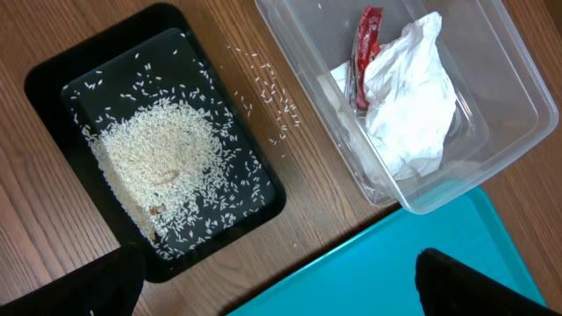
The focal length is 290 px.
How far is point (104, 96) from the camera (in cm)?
33.8
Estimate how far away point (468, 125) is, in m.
0.381
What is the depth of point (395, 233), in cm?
37.5
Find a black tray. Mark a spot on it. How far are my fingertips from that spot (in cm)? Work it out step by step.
Where the fingertips would meet: at (279, 260), depth: about 9.5 cm
Black tray: at (153, 33), depth: about 34.1 cm
Forward = object depth - fingertip depth = 34.1 - 9.5 = 24.6 cm
Right of the fingertips: about -15.5 cm
Down from the fingertips: about -18.5 cm
Straight-line distance = sqrt(forward^2 + right^2 + down^2) = sqrt(24.6^2 + (-15.5)^2 + (-18.5)^2) = 34.5 cm
